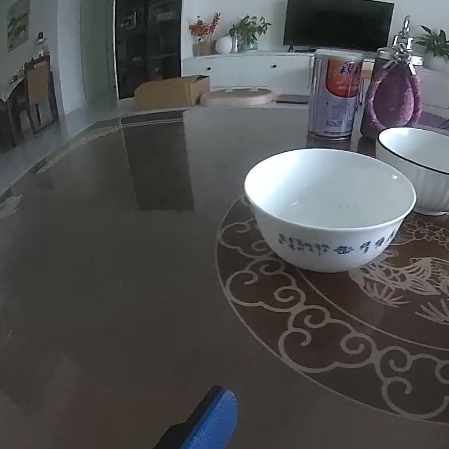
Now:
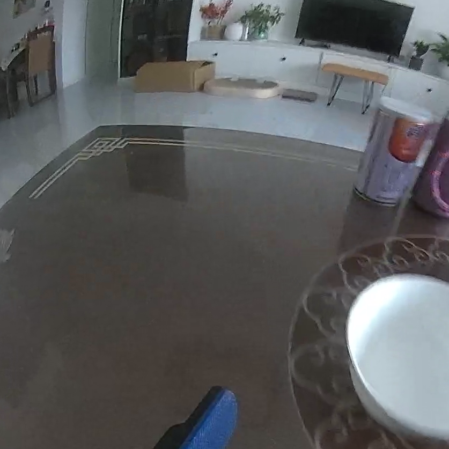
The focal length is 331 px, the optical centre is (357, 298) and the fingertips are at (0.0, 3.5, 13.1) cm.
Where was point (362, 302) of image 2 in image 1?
[262, 166]
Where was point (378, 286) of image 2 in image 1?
[279, 156]
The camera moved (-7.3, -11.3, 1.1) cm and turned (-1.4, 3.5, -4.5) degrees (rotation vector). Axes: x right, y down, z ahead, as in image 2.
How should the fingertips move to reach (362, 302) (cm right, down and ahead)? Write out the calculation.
In image 1: (262, 166)
Lens distortion: too large to triangulate
Depth ≈ 20.3 cm
Right of the camera = (x - centre x) × depth / focal length = (362 - 357) × 20.3 / 331 = 0.3 cm
Down from the camera = (y - centre y) × depth / focal length = (302 - 298) × 20.3 / 331 = 0.2 cm
From the fingertips = (right, down, depth) - fingertips = (0.3, 0.2, 20.3) - (0.0, 3.5, 13.1) = (0.3, -3.3, 7.2) cm
Between the fingers? no
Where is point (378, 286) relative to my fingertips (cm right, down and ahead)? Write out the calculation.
In image 1: (279, 156)
Lens distortion: too large to triangulate
Depth ≈ 21.4 cm
Right of the camera = (x - centre x) × depth / focal length = (378 - 357) × 21.4 / 331 = 1.4 cm
Down from the camera = (y - centre y) × depth / focal length = (286 - 298) × 21.4 / 331 = -0.8 cm
From the fingertips = (right, down, depth) - fingertips = (1.4, -0.8, 21.4) - (0.0, 3.5, 13.1) = (1.4, -4.3, 8.3) cm
Between the fingers? no
